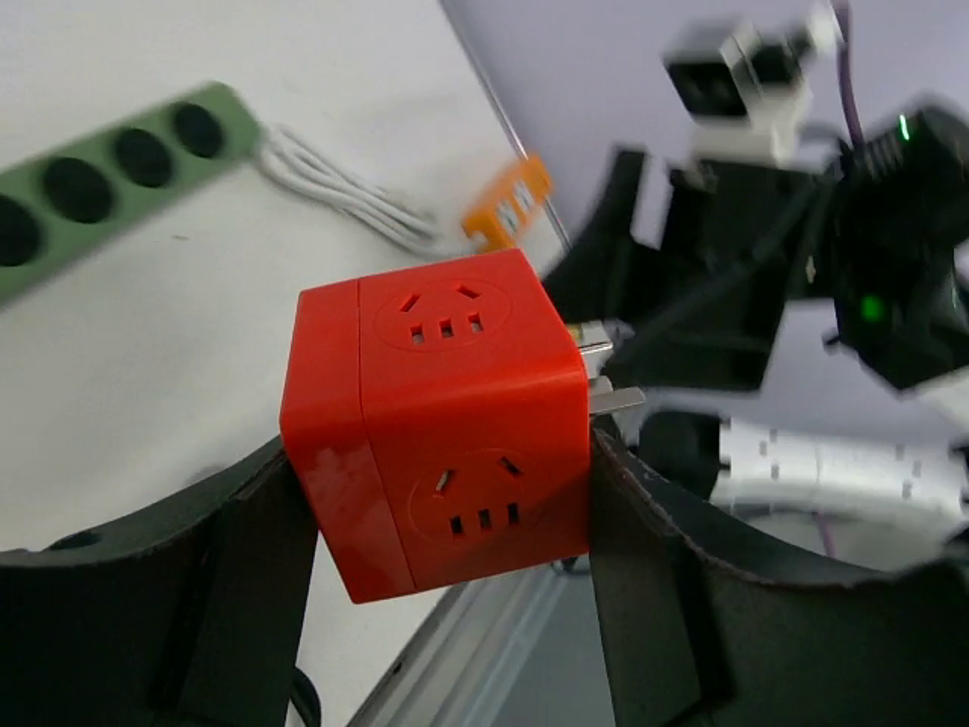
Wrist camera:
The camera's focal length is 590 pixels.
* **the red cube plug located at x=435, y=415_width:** 5.7 cm
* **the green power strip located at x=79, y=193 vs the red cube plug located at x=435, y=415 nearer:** The red cube plug
